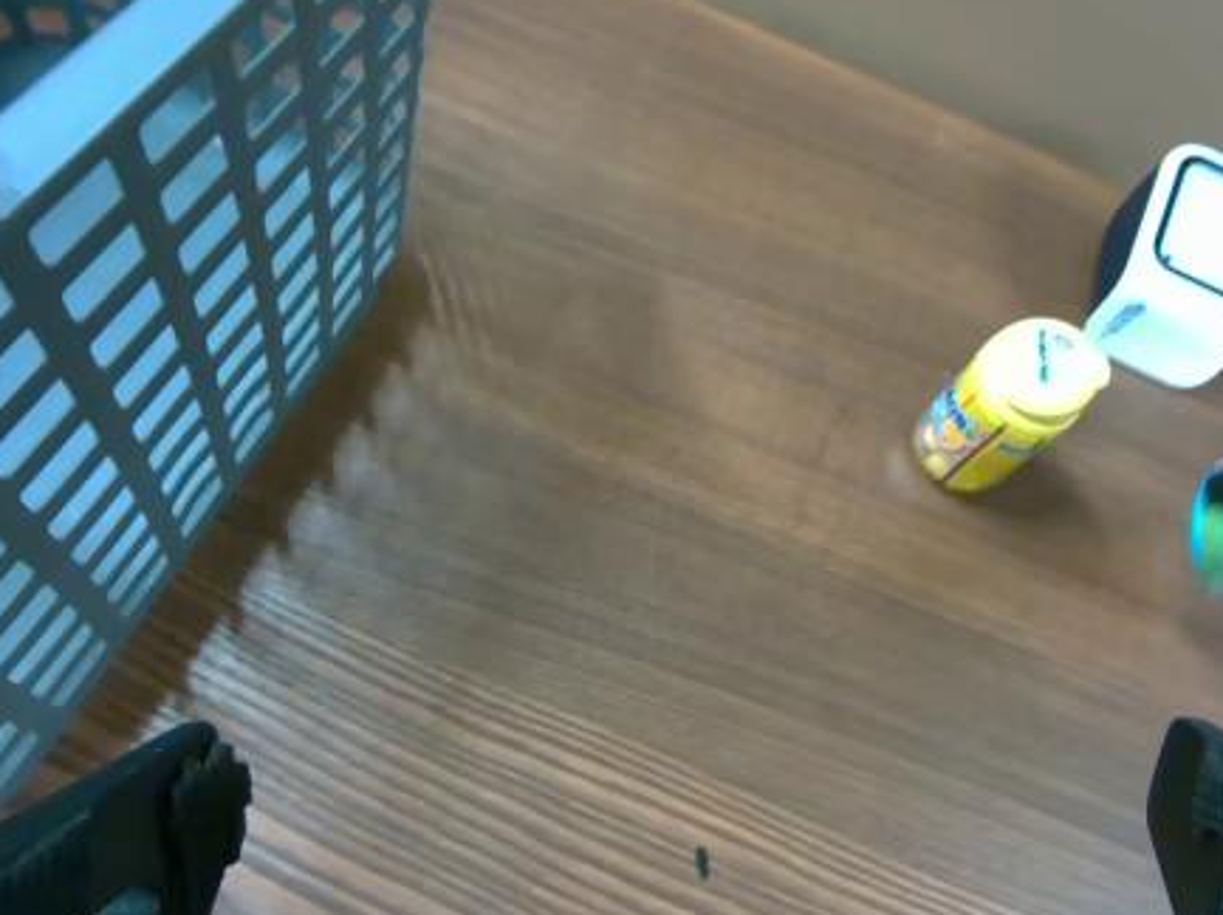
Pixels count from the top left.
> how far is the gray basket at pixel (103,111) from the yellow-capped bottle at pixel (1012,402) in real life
0.369m
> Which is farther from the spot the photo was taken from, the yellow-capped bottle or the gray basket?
The yellow-capped bottle
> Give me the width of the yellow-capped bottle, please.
0.052m
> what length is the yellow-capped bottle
0.107m
